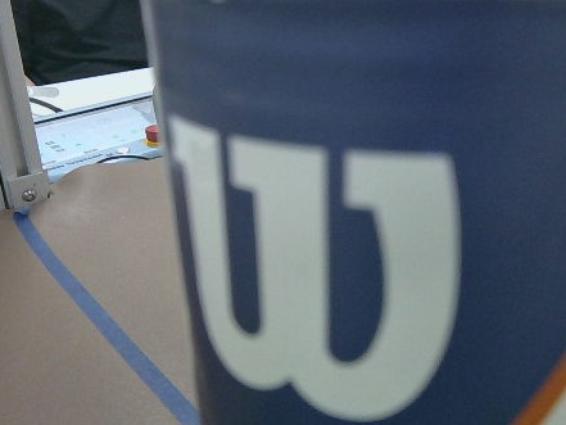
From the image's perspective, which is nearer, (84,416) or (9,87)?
(84,416)

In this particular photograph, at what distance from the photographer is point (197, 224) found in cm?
15.8

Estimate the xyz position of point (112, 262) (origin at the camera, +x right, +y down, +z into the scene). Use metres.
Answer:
(-0.115, 0.034, 0.416)

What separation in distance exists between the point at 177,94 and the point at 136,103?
843 mm

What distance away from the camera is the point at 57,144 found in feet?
2.627

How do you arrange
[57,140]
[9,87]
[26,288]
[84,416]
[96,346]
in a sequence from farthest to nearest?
[57,140] > [9,87] > [26,288] > [96,346] > [84,416]

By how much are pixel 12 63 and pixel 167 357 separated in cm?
25.0

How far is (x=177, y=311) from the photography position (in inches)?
14.46

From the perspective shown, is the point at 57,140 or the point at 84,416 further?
the point at 57,140

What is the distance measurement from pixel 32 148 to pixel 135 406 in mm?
250

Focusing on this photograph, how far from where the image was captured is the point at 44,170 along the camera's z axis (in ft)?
1.582

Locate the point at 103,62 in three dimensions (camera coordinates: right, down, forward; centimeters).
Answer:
(-39.5, -33.2, 133.5)

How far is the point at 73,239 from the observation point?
443 millimetres

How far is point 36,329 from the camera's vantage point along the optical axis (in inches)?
14.04

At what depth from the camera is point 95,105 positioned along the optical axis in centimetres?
93.5

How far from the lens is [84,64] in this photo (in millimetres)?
1328

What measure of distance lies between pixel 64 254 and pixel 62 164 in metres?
0.344

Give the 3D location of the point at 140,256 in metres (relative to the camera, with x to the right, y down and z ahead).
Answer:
(-0.098, 0.030, 0.423)

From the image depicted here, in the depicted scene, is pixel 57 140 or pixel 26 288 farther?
pixel 57 140

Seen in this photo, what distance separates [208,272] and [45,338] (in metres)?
0.230

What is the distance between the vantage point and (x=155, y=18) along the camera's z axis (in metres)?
0.157

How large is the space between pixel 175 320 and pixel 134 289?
4.4cm

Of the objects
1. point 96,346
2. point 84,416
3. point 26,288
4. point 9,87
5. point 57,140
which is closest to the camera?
point 84,416
